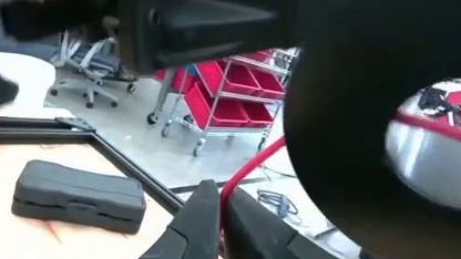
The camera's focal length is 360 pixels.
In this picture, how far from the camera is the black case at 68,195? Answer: 42.6 cm from the camera.
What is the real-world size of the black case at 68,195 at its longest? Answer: Estimated 15.5 cm.
